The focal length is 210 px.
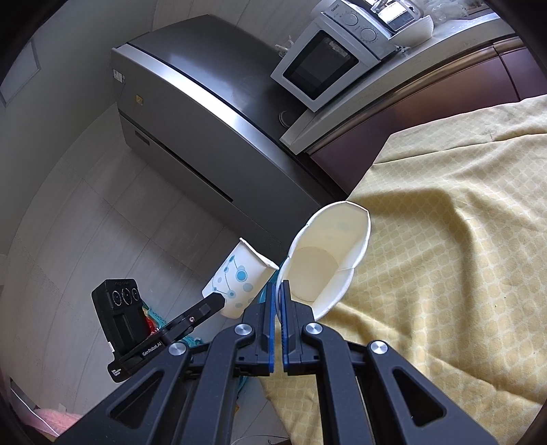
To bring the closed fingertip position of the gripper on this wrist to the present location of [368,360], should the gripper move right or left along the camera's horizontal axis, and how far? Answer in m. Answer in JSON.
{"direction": "right", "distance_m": 0.032}

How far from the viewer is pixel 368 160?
0.57m

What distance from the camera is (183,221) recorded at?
1370 mm

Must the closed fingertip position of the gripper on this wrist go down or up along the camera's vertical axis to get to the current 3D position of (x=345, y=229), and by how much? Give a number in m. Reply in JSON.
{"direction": "up", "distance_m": 0.042}

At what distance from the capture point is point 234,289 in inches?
8.35

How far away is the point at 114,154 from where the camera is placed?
116.1cm

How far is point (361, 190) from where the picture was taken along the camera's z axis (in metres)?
0.28

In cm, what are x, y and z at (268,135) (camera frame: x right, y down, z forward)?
(-2.1, -36.2, 68.7)

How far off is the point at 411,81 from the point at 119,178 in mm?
1687

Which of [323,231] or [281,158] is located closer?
[323,231]

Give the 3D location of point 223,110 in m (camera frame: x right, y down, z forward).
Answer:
(-0.178, -0.438, 0.618)

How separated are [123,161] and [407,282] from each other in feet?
5.68

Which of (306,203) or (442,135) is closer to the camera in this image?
(442,135)

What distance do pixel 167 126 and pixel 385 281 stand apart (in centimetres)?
100.4

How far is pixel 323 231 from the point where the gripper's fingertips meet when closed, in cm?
5.2

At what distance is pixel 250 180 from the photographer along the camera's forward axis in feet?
2.77

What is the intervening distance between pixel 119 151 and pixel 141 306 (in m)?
1.56

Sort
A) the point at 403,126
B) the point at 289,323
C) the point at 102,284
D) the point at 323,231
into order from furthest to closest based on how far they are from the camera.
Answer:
the point at 403,126
the point at 102,284
the point at 323,231
the point at 289,323

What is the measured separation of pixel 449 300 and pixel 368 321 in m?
0.07

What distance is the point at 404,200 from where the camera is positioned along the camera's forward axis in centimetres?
19.2

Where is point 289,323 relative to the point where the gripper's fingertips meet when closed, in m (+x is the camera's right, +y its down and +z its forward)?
(0.005, 0.000, -0.047)

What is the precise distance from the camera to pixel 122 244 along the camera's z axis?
3.807 ft

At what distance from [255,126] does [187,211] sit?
0.93 m

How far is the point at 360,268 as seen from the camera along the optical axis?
8.12 inches

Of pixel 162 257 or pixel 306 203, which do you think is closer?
pixel 306 203

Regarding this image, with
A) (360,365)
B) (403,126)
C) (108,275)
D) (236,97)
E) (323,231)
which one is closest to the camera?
(360,365)

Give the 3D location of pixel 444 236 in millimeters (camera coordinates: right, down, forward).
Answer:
(145, -1, 137)
